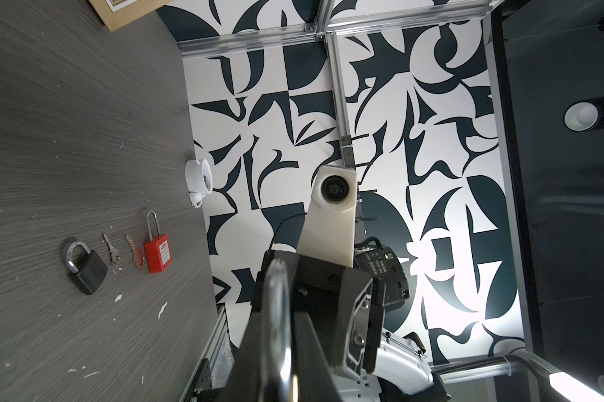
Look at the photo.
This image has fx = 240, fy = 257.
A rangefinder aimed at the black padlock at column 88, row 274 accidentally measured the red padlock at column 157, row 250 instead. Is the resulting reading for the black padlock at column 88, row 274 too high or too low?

Too high

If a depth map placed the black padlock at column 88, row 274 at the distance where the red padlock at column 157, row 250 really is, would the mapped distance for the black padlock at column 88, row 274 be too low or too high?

Too high

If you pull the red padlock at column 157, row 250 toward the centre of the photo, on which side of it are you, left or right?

Right

